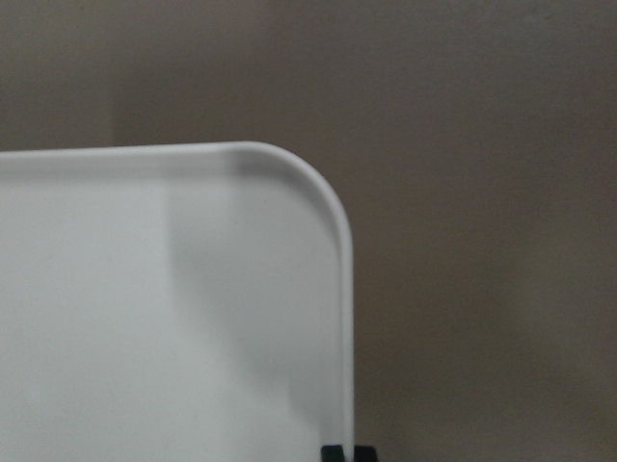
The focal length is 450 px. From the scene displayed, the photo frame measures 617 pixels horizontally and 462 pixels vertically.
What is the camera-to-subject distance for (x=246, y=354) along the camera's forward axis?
0.170m

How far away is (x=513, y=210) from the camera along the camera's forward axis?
240 millimetres

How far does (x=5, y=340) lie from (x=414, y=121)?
0.223 metres

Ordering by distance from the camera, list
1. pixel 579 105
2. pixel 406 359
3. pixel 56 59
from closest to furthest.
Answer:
pixel 579 105 < pixel 406 359 < pixel 56 59

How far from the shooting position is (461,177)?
0.246 metres

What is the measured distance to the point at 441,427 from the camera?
26.6 cm

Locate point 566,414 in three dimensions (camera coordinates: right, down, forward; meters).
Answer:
(0.142, 0.102, 0.246)

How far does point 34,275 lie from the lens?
0.186 meters

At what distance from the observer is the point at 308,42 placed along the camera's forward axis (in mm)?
259

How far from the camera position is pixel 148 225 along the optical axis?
0.178m

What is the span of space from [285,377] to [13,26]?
1.046 ft

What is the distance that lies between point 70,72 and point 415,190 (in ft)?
0.804

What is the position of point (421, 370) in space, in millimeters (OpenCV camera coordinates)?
(66, 84, 265)

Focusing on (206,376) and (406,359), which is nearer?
(206,376)

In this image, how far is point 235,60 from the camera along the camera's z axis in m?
0.272

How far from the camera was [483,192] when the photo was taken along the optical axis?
0.243 metres

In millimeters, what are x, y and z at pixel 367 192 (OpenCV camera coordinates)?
(34, -21, 260)

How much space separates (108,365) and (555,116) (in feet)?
0.792

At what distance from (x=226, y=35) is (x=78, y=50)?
110mm

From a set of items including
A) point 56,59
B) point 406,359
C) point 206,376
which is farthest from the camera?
point 56,59

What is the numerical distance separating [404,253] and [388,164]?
0.173 feet

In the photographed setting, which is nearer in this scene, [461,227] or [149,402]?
[149,402]

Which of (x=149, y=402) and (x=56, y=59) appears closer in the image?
(x=149, y=402)
